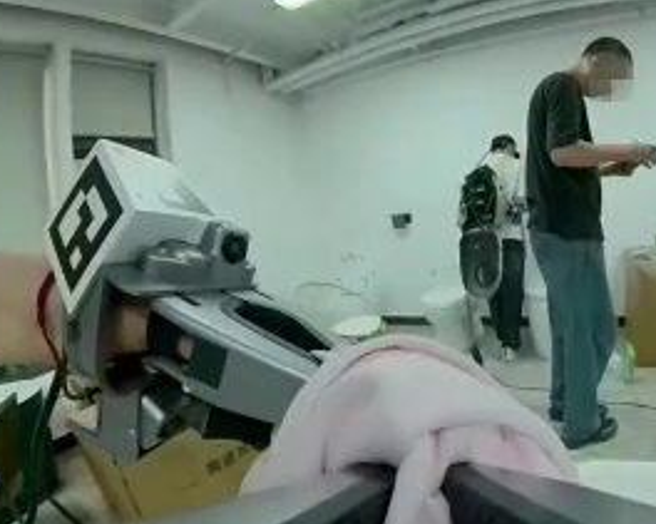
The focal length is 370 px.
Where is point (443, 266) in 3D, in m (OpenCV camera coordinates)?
(0.978, 0.041, 3.092)

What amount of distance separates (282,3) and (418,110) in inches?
60.62

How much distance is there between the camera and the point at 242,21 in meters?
3.001

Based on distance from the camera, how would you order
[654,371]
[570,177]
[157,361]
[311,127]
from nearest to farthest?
[157,361], [570,177], [654,371], [311,127]

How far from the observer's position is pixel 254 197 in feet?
11.855

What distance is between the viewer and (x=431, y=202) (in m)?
3.341

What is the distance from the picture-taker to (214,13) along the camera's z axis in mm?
2828

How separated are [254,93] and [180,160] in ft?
3.686

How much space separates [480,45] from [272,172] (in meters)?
2.291

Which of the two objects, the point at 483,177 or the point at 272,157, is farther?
the point at 272,157

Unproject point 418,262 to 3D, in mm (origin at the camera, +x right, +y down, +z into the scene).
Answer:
(860, -2, 3520)

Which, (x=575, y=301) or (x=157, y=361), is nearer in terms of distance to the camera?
(x=157, y=361)

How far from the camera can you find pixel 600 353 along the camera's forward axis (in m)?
1.252

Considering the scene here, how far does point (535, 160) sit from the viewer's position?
1299 mm

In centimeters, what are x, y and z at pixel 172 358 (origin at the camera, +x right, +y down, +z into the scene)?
(-7.6, 4.6, 18.0)

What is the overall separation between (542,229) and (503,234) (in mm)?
1089

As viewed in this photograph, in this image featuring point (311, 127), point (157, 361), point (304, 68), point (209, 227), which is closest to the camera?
point (157, 361)

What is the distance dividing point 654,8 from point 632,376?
2.764 meters

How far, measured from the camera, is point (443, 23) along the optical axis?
254.8 centimetres

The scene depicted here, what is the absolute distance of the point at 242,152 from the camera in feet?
11.579

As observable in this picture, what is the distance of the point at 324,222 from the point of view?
4.110 m

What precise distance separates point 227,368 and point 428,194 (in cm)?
339.2

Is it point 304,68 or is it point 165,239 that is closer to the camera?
point 165,239
